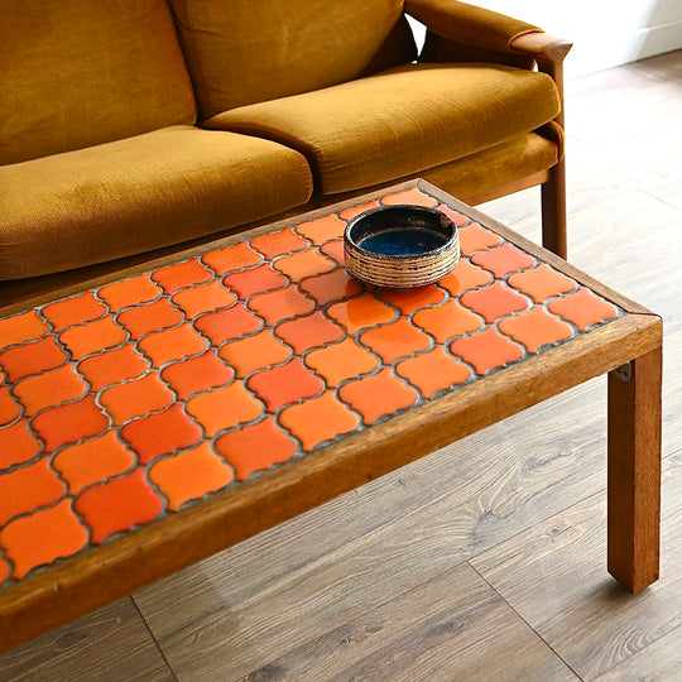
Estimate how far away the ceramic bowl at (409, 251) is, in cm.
144.1
